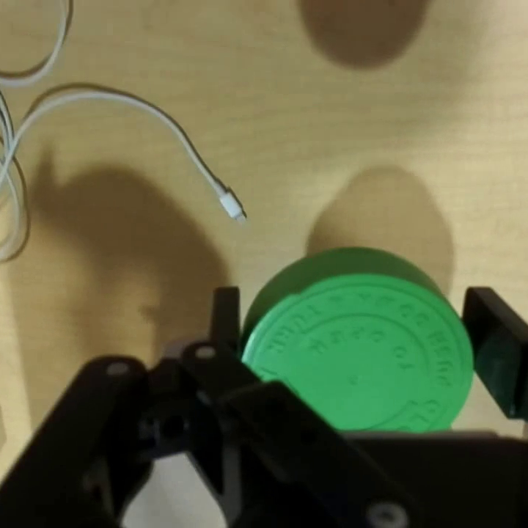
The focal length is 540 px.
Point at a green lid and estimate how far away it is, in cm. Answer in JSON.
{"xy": [356, 334], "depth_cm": 14.9}
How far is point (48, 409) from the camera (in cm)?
43.5
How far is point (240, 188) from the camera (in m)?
0.36
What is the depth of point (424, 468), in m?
0.09
